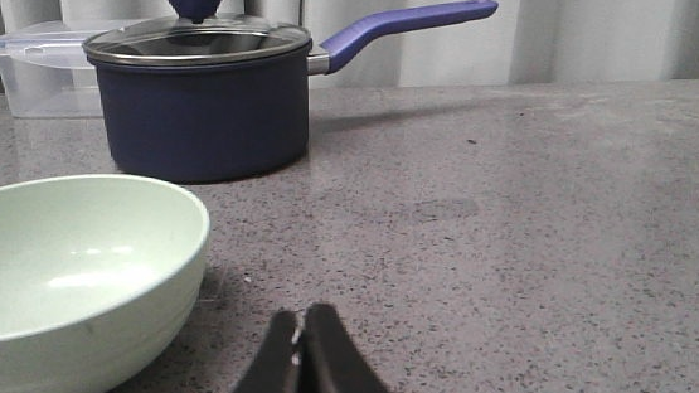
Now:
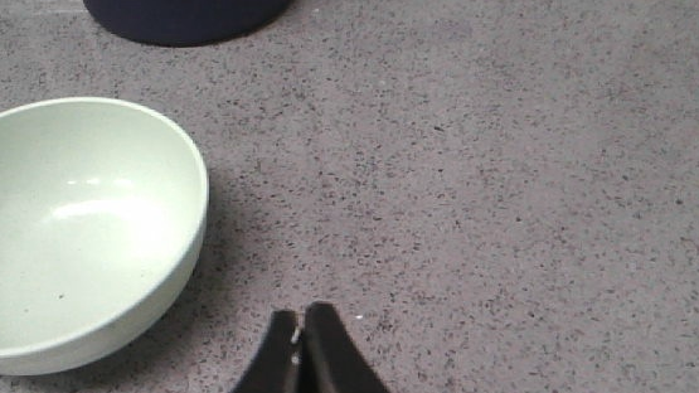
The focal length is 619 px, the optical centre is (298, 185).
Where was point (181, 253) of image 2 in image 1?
[174, 271]
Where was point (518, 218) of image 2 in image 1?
[541, 306]
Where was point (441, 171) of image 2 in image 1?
[454, 269]
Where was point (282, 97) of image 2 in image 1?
[291, 217]
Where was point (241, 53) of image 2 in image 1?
[253, 188]
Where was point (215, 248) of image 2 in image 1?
[212, 330]
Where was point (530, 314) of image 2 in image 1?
[568, 387]
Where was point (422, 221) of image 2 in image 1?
[437, 307]
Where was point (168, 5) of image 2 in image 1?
[187, 141]
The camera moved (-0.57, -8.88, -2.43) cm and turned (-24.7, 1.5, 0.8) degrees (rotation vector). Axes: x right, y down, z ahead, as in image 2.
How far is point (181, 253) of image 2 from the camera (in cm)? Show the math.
Match in image 1: (174, 271)
Lens distortion: small
Corrected for the turn = (174, 271) rotated by (24.7, -1.5, -0.8) degrees = (152, 0)
Shift in y = 0 − 253 = -253 px
Pixels from centre = 0 − 185 = -185 px
Depth = (focal length × move down − pixels from centre × move ahead) ÷ shift = (619 × (-8.88) − (-185) × (-2.43)) ÷ (-253) = (-5496.72 − 449.55) ÷ (-253) = -5946.27 ÷ (-253) = 23.5 cm
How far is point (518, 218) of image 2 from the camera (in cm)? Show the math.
Match in image 1: (541, 306)
Lens distortion: small
Corrected for the turn = (541, 306) rotated by (24.7, -1.5, -0.8) degrees = (525, 32)
Shift in y = 32 − 218 = -186 px
Pixels from centre = 32 − 185 = -153 px
Depth = (focal length × move down − pixels from centre × move ahead) ÷ shift = (619 × (-8.88) − (-153) × (-2.43)) ÷ (-186) = (-5496.72 − 371.79) ÷ (-186) = -5868.51 ÷ (-186) = 31.6 cm
